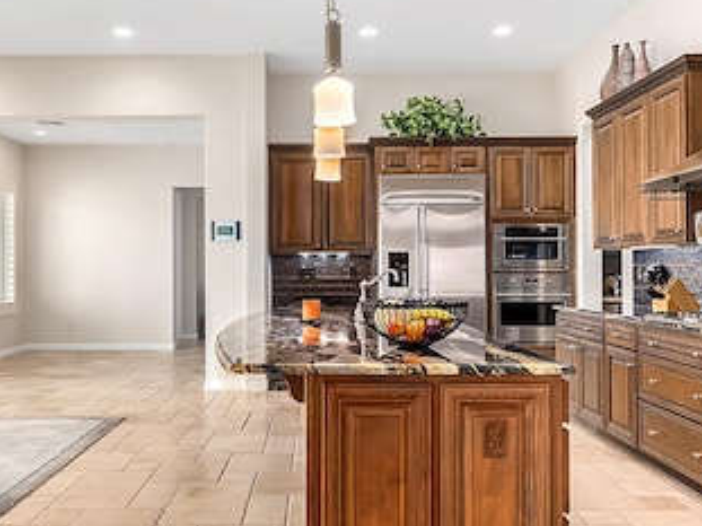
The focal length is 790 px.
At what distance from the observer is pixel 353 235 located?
24.9 ft

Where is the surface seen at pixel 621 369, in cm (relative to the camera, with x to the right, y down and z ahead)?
(161, 63, 487)

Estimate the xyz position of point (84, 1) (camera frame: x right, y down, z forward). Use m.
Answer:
(-1.93, -1.89, 5.57)

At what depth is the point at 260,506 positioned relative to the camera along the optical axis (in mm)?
3815

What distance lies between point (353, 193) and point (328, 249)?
593 millimetres

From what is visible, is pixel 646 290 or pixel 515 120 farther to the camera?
pixel 515 120

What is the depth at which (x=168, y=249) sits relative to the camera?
10.6m

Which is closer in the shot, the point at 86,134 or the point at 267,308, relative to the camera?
the point at 267,308

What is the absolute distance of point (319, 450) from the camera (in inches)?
92.5

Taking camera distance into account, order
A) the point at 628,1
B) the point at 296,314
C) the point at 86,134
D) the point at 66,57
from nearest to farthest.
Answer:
the point at 296,314 → the point at 628,1 → the point at 66,57 → the point at 86,134

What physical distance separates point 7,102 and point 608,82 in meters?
5.17

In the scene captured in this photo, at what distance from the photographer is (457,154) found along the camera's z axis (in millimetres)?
7371

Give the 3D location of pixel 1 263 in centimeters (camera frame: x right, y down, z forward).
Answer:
(-446, 0, 980)

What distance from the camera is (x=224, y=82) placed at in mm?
7120

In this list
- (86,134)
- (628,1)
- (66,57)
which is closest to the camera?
(628,1)

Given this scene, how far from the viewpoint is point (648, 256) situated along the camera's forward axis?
607 cm

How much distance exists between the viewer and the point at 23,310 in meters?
10.5

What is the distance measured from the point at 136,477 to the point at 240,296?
117 inches

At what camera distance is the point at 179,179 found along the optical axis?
418 inches

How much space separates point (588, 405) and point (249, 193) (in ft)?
11.1

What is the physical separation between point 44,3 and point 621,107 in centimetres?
417

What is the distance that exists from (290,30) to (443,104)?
189 centimetres
